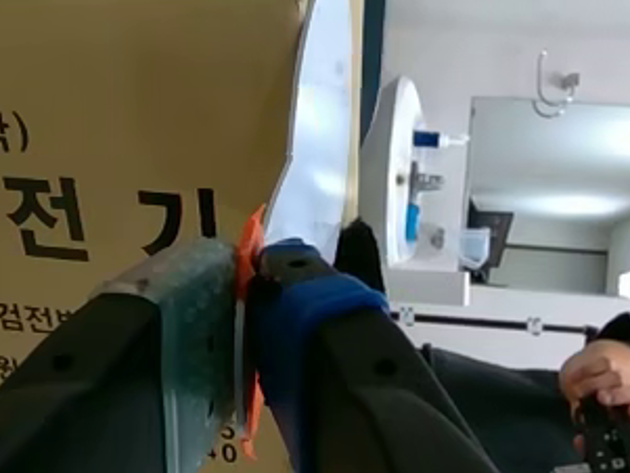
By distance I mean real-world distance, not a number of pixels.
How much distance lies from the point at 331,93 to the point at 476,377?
2.866ft

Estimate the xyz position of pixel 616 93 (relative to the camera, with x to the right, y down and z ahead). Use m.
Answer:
(0.948, -0.451, 2.562)

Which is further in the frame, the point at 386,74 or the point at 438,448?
the point at 386,74

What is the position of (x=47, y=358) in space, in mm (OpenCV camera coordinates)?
(-26, 12, 80)

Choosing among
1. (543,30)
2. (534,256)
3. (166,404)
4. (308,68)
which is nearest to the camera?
(166,404)

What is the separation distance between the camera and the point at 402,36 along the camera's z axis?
2.681 m

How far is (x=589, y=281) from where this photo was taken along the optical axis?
2.880 m

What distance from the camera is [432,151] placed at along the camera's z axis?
2.642m

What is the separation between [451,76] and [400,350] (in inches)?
104.89

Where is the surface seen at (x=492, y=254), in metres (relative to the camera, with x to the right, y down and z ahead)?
(0.638, 0.064, 2.932)

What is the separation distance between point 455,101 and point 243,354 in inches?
103.61

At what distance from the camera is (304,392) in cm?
9.1

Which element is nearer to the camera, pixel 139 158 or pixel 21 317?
pixel 139 158

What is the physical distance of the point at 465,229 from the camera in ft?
8.679

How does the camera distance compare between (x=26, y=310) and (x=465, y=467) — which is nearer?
(x=465, y=467)

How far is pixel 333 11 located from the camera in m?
0.152

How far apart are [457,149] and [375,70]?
2041 millimetres

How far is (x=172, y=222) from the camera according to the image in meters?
0.163

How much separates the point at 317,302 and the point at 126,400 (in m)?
0.022

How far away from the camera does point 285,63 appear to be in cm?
14.1

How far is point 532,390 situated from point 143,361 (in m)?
0.942

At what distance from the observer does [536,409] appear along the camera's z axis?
0.952m

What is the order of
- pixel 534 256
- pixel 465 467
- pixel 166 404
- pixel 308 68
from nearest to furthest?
1. pixel 465 467
2. pixel 166 404
3. pixel 308 68
4. pixel 534 256
